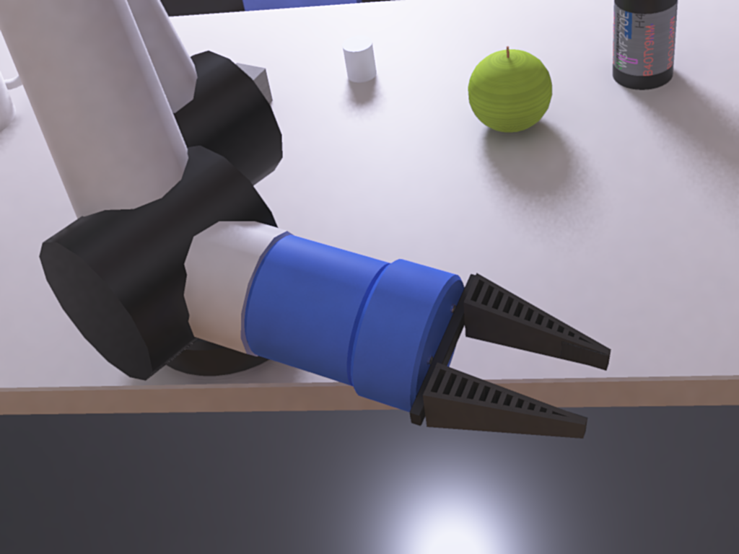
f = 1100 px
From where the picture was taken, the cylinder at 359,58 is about 1044 millimetres away.
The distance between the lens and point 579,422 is 548 millimetres.
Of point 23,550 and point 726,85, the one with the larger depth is point 23,550.
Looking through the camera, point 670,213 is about 862 millimetres away.
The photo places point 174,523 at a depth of 1556 millimetres.
